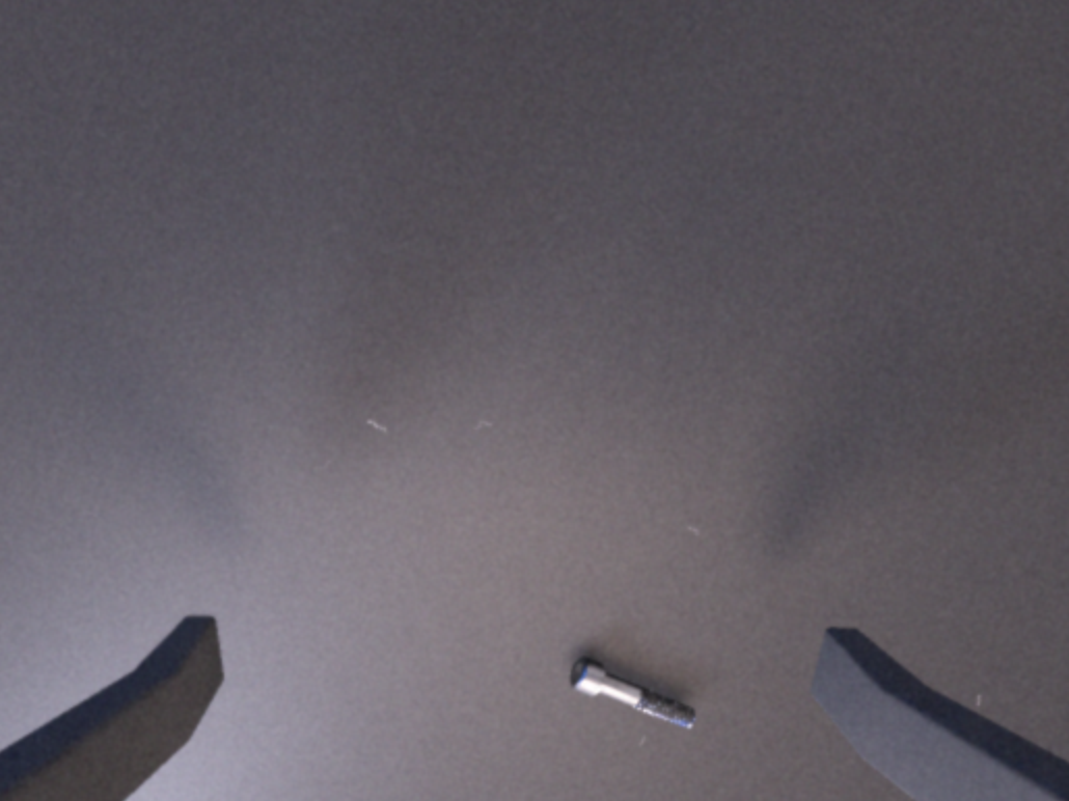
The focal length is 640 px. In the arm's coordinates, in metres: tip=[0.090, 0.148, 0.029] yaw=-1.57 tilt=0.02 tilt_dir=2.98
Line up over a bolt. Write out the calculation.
Bolt: at (627, 692)
Spot straight below the gripper: (507, 581)
Gap right in the image ≈ 0.028 m
Gap up in the image ≈ -0.024 m
Image right, in the arm's axes = (cos(yaw), sin(yaw)) = (cos(-1.57), sin(-1.57)) = (0.001, -1.000)
Image up, in the arm's axes = (-sin(yaw), cos(yaw)) = (1.000, 0.001)
Move = gap right × image right + gap up × image up = 0.028 × (0.001, -1.000) + (-0.024) × (1.000, 0.001) = (-0.024, -0.028) m
Target = tip + move = (0.090, 0.148) + (-0.024, -0.028) = (0.066, 0.120) m
Distance to move = √((-0.024)² + (-0.028)²) = 0.037 m
Lined up before the move (within 0.02 m)? 0.037 ≥ 0.02, so no
